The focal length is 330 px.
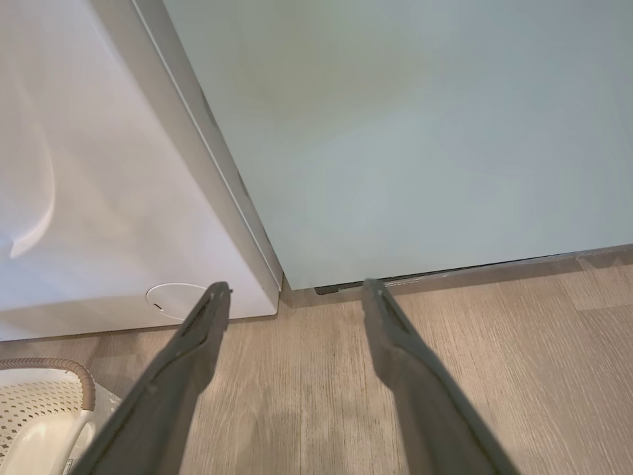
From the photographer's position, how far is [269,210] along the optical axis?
1.017 ft

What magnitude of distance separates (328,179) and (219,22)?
14.4 centimetres

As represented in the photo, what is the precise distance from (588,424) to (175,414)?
0.464m

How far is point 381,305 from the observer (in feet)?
0.298

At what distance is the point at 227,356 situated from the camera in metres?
0.475

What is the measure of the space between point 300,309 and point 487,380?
262mm

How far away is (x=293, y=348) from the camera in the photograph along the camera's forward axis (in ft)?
1.523

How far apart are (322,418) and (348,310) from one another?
0.500 ft

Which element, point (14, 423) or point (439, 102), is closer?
point (439, 102)

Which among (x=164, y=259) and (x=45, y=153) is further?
(x=164, y=259)

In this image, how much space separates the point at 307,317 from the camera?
49.4cm

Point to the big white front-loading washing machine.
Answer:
(100, 197)

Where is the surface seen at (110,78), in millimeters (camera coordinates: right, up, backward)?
(-135, 104, -199)

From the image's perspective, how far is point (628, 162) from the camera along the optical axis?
0.294 meters

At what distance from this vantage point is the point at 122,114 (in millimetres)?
219

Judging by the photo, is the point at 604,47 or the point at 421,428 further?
the point at 604,47

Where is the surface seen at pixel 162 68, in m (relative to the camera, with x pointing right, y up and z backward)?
(-0.105, 0.116, -0.212)

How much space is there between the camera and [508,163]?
0.939 ft
